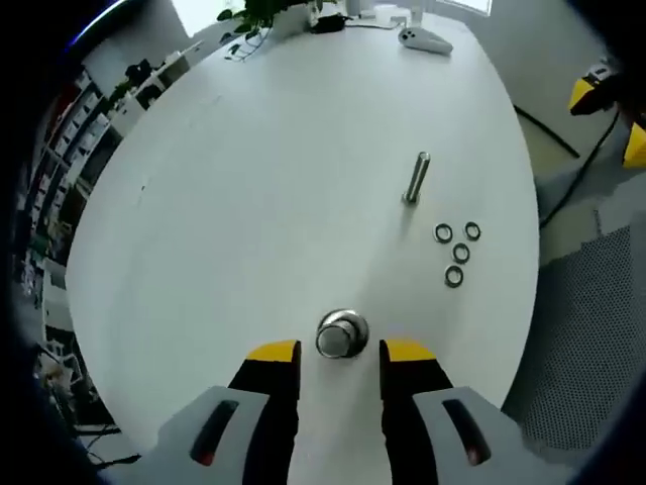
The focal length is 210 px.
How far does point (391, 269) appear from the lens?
17.2 centimetres

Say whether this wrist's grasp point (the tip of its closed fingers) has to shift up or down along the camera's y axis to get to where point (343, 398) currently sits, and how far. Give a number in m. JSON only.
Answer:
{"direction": "down", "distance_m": 0.072}

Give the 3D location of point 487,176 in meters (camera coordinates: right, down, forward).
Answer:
(0.171, -0.080, 0.191)

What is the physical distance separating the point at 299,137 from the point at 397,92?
171 mm

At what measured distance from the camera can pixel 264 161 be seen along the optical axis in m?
0.228

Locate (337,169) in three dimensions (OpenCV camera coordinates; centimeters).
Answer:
(0.0, -7.9, 21.1)

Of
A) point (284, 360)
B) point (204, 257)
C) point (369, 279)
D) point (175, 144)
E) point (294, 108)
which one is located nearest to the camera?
point (284, 360)

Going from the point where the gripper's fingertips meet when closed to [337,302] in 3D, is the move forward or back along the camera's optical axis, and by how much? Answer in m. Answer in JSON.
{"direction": "forward", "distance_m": 0.044}

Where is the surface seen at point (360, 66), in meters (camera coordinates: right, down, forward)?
(0.044, -0.340, 0.296)

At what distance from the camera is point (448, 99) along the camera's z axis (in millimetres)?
242

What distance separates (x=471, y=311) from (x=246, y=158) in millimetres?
295

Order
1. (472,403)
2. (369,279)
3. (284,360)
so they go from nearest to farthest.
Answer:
(472,403) → (284,360) → (369,279)

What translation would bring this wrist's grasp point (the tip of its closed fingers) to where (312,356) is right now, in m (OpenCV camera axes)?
(-0.018, 0.038, 0.032)

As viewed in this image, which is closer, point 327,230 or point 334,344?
point 334,344

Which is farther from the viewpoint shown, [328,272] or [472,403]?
[328,272]

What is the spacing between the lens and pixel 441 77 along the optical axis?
0.271 m

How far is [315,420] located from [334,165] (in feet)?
0.803

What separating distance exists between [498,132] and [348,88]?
0.238 metres

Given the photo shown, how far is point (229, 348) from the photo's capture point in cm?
16.3

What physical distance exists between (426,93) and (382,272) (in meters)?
0.290

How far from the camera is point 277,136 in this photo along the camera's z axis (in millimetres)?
240

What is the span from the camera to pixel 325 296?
0.560 feet

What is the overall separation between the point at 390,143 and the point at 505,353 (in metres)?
0.248

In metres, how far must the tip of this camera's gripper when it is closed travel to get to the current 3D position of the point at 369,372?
0.061

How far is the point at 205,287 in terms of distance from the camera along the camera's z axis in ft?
0.607

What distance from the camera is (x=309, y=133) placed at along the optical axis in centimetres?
23.4

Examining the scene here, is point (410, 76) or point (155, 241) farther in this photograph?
point (410, 76)
